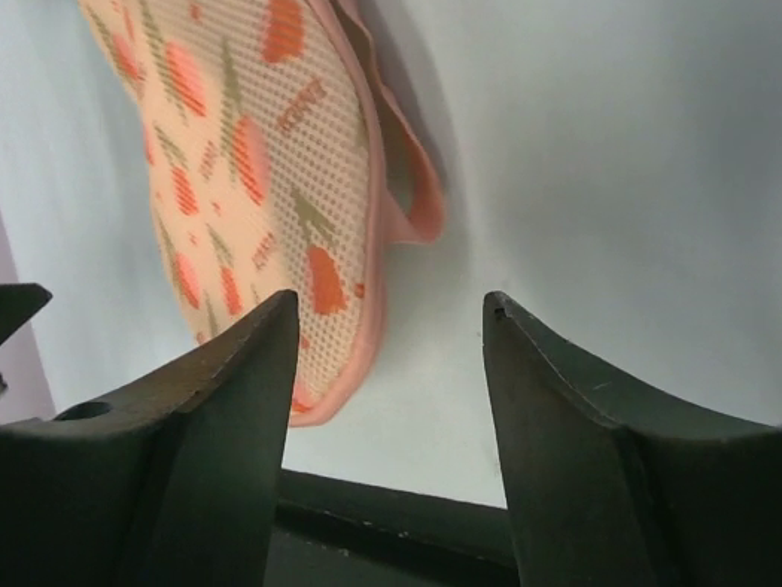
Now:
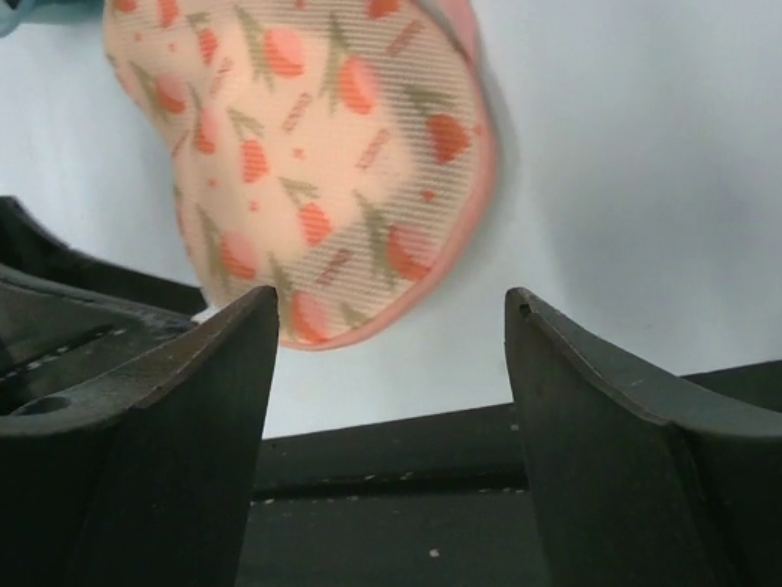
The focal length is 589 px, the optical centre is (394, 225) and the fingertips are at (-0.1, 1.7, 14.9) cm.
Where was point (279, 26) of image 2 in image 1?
[177, 41]
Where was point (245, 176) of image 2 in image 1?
[180, 205]
